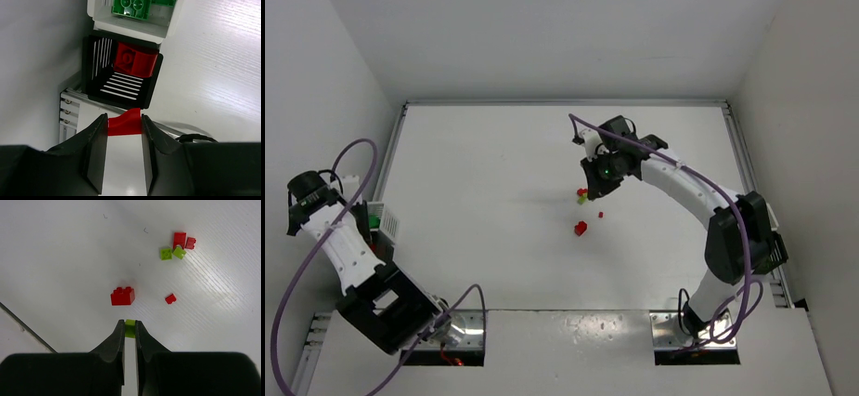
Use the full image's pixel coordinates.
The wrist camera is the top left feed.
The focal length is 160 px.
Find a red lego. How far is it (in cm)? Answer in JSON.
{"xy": [124, 124], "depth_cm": 14.6}
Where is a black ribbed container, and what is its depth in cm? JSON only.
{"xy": [91, 61], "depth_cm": 19.1}
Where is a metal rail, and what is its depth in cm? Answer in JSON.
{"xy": [69, 110], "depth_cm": 35.7}
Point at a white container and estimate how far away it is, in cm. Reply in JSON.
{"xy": [171, 20], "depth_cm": 14.1}
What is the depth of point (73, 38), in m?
0.341
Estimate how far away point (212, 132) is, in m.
0.311
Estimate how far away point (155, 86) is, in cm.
28.9
